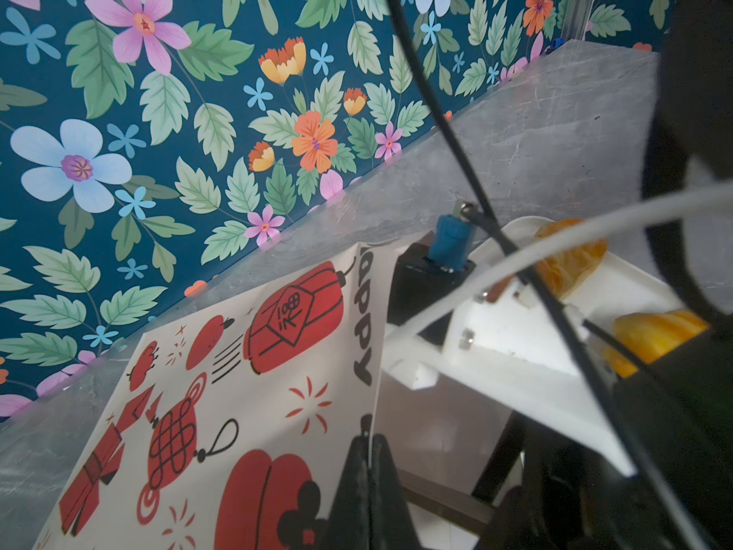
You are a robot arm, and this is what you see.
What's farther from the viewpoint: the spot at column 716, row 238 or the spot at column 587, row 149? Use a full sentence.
When the spot at column 716, row 238 and the spot at column 587, row 149 are compared by camera distance, the farther is the spot at column 587, row 149.
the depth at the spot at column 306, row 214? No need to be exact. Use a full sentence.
The distance between the camera and the spot at column 306, row 214 comes out to 0.50 metres.
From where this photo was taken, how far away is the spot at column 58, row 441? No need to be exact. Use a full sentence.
Along the camera's viewing axis, the spot at column 58, row 441 is 0.35 metres out.
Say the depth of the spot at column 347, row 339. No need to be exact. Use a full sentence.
The spot at column 347, row 339 lies at roughly 0.12 metres from the camera.
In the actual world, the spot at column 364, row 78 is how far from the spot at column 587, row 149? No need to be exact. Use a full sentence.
The spot at column 364, row 78 and the spot at column 587, row 149 are 0.32 metres apart.
